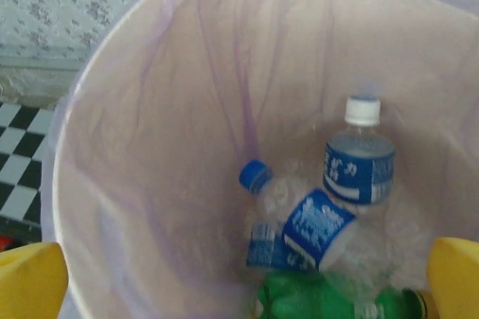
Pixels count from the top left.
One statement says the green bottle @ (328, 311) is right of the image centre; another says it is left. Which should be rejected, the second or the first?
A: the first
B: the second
B
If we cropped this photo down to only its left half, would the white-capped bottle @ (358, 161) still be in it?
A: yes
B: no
B
